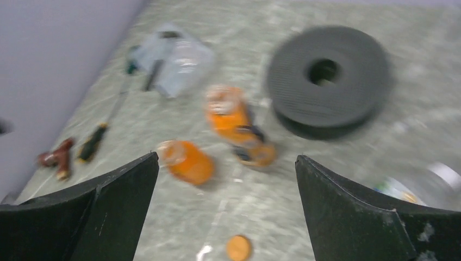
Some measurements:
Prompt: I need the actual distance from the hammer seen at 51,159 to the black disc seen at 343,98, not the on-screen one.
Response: 65.2 cm

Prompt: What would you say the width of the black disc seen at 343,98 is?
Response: 18.8 cm

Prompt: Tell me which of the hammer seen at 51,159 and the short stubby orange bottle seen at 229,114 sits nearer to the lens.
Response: The short stubby orange bottle

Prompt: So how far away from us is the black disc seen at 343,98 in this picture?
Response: 36.3 cm

